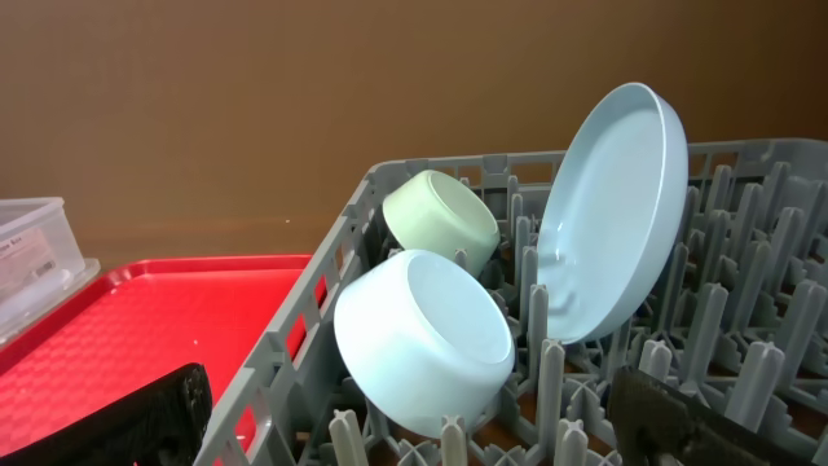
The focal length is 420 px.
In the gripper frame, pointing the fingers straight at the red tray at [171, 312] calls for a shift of 26 cm left and 19 cm down.
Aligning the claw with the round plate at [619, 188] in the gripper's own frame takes 16 cm right and 3 cm down.
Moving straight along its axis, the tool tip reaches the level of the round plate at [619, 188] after 23 cm.
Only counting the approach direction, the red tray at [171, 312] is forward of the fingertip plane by 30 cm.
